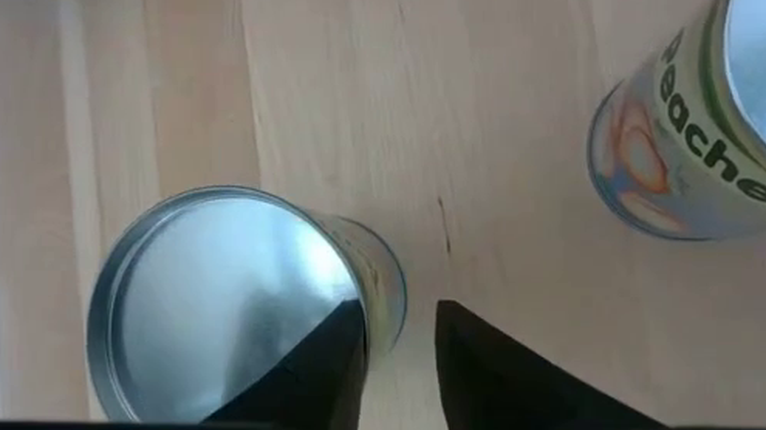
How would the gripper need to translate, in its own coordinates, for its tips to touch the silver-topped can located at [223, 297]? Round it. Left 4 cm, up 0 cm and forward 1 cm.
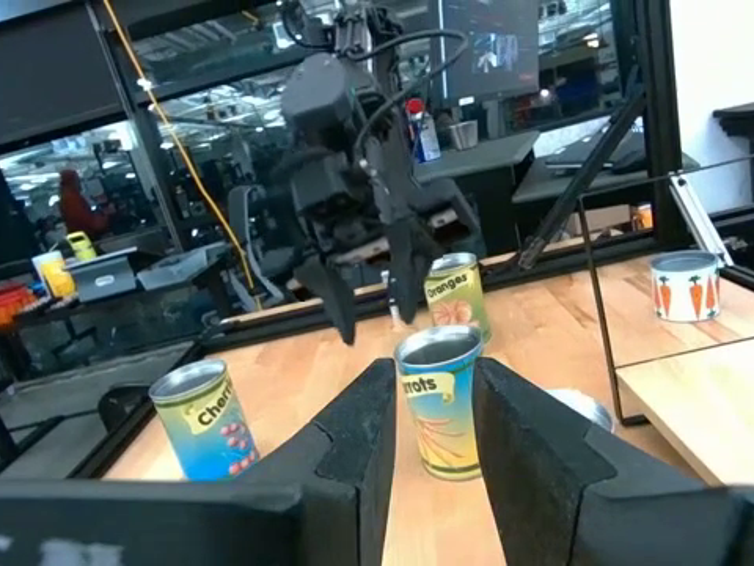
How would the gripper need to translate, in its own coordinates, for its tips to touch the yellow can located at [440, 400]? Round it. Right 3 cm, down 13 cm and forward 20 cm.
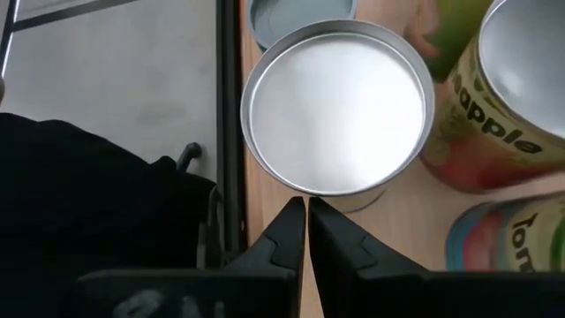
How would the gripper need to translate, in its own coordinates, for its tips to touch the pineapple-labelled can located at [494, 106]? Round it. Right 6 cm, up 4 cm and back 0 cm.
